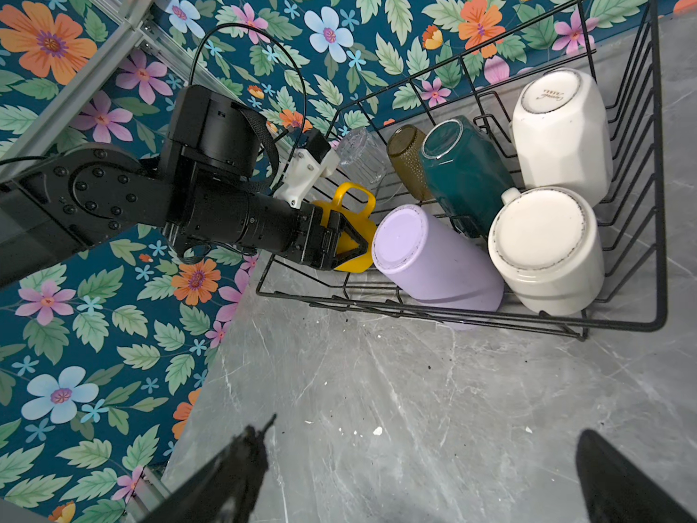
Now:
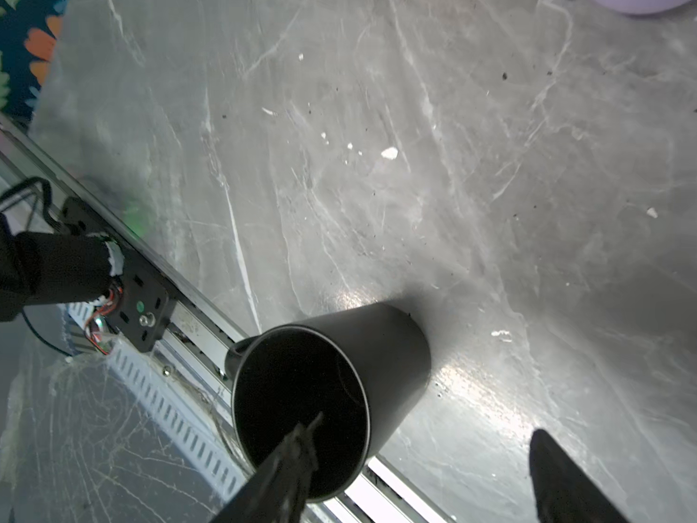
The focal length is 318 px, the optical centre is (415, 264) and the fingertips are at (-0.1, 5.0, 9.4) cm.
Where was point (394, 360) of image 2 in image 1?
out of view
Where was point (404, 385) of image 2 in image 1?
out of view
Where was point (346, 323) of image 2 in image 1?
out of view
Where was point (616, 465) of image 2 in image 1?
out of view
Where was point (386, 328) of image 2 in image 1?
out of view
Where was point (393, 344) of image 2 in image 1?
out of view
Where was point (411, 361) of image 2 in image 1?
out of view
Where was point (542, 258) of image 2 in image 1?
[479, 483]
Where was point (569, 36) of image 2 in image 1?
[454, 338]
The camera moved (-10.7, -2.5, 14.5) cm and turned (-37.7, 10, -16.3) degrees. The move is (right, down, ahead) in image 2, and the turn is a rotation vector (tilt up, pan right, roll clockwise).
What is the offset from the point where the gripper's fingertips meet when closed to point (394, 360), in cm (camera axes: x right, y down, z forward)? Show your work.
Same point in image 1: out of view, so can't triangulate
Depth ≈ 17.7 cm
Right of the camera ≈ -1.2 cm
Down from the camera ≈ 5.0 cm
From the fingertips = (right, down, depth) - fingertips = (-1.2, 5.0, 17.7) - (-0.1, 5.0, 9.4) = (-1.1, 0.0, 8.3) cm
Would closing now pinch that exact spot? no
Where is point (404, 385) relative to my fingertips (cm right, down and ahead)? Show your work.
Same point in image 1: out of view, so can't triangulate
Depth ≈ 18.0 cm
Right of the camera ≈ -0.6 cm
Down from the camera ≈ 6.4 cm
From the fingertips = (right, down, depth) - fingertips = (-0.6, 6.4, 18.0) - (-0.1, 5.0, 9.4) = (-0.5, 1.4, 8.6) cm
Would closing now pinch that exact spot? no
